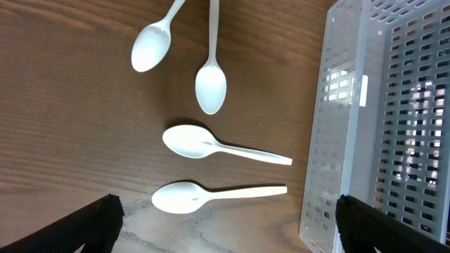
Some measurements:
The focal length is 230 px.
In this wrist-cam shot, is the white plastic spoon near <152, 43> right of the fingers? Answer yes or no. Answer: no
How far does the hand need to go straight ahead to be even with the white plastic spoon near <152, 43>, in m? Answer: 0.206 metres
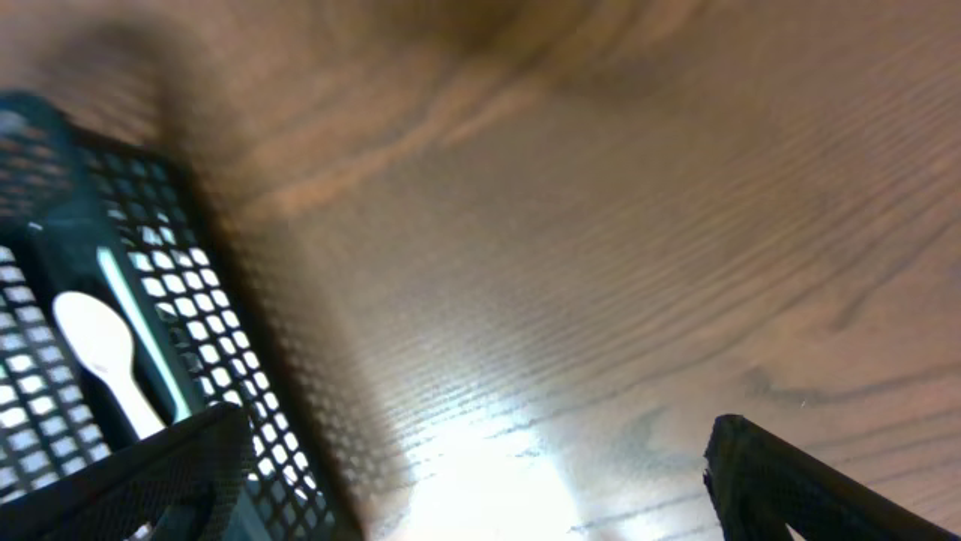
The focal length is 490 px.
In this wrist-cam shot, is the white plastic spoon near <95, 329> right of the fingers? Answer yes or no. Answer: no
How far does the hand need to go straight ahead to be even with the white plastic spoon near <95, 329>, in m? Answer: 0.163 metres
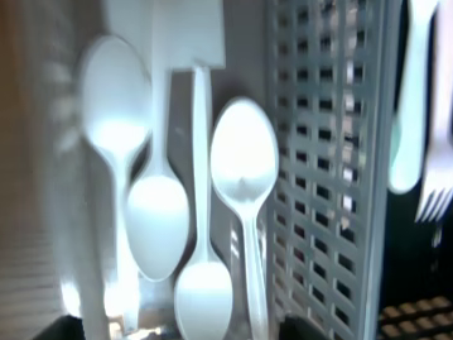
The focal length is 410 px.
In this wrist-cam shot, is the white plastic spoon near <203, 288> right of the fingers? Answer yes or no. Answer: yes
How far does the hand need to go straight ahead to be even with the white plastic spoon near <203, 288>, in m? Answer: 0.125 metres
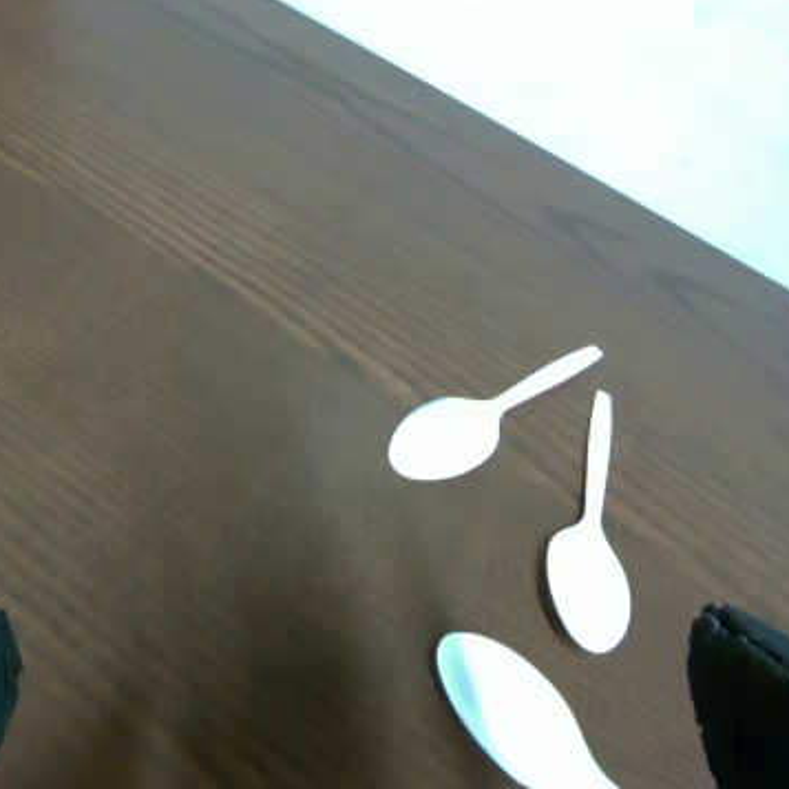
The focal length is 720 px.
In this wrist-cam shot, is the white plastic spoon near <513, 712> right of the fingers? Answer yes or no. Answer: yes
How far does the hand need to go straight ahead to be even with the white plastic spoon near <513, 712>, in m? Answer: 0.095 metres
